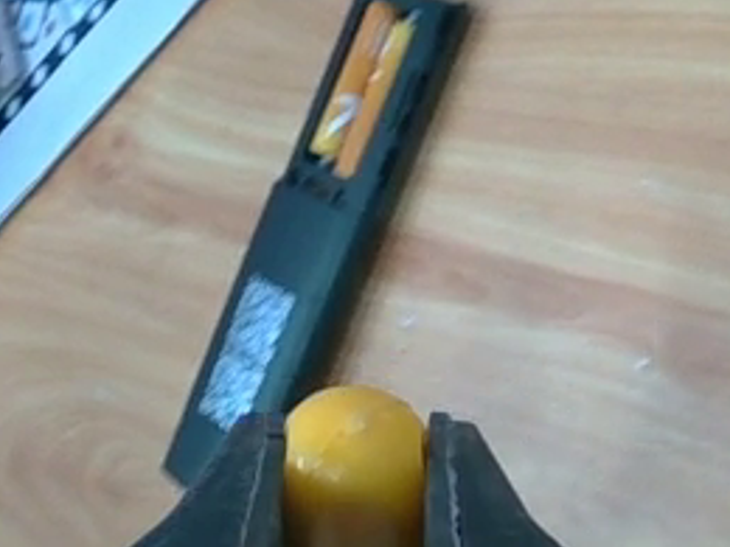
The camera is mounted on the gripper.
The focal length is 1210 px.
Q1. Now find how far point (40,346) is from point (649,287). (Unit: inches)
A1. Around 9.1 in.

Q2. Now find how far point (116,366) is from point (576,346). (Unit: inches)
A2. Around 6.7 in.

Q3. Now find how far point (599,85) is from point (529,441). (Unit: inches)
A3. Around 3.4 in.

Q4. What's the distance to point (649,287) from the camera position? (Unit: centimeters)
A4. It's roughly 26.8 cm from the lens.

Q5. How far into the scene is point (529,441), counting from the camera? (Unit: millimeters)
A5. It's 281 mm away.

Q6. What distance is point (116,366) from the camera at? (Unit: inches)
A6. Its depth is about 15.2 in.

